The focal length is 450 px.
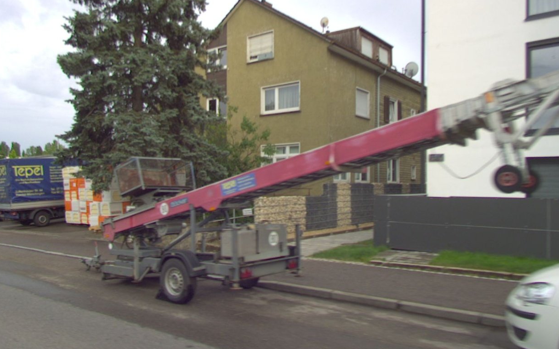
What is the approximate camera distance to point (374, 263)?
8831 mm

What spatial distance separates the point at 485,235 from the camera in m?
9.00

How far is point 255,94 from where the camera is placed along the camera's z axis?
2259cm

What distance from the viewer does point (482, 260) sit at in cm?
837

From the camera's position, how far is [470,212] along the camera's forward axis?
916 centimetres

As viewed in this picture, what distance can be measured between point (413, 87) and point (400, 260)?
21424 mm

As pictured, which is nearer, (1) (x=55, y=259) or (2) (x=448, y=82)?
(1) (x=55, y=259)

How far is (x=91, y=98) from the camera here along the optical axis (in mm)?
13404

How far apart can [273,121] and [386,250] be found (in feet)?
42.7

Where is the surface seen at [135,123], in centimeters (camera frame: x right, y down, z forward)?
(-445, -155, 1371)

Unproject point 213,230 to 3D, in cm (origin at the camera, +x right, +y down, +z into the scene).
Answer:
(-102, 83, 689)

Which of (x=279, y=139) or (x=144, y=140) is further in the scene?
(x=279, y=139)

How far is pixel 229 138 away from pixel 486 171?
38.2 feet

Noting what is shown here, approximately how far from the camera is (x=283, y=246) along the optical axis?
21.4 ft

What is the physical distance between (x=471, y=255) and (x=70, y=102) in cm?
1210

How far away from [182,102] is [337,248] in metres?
8.53

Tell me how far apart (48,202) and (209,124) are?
992 cm

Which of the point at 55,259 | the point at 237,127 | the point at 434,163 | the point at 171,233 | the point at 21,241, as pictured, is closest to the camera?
the point at 171,233

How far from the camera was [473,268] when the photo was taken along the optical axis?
26.4 ft

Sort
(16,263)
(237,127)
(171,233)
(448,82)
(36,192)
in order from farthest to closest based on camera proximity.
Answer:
1. (237,127)
2. (36,192)
3. (448,82)
4. (16,263)
5. (171,233)

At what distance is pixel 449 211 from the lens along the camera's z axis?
9332mm

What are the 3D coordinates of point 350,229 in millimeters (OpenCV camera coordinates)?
(2411, 1822, 15814)
